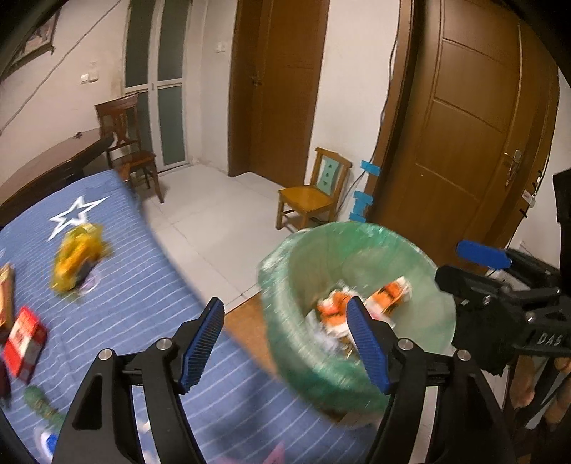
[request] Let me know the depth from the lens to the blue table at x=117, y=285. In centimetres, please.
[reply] About 17.8 centimetres from the camera.
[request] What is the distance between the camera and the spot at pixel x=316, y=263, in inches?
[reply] Roughly 12.1 inches from the viewpoint.
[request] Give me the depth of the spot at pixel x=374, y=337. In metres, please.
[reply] 0.078 metres or so.
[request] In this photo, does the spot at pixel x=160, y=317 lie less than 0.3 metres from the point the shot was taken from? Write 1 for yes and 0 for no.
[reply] 1
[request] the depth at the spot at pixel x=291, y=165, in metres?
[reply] I'd estimate 1.642 metres.
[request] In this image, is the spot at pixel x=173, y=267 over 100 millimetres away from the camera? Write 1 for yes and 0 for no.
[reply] 1
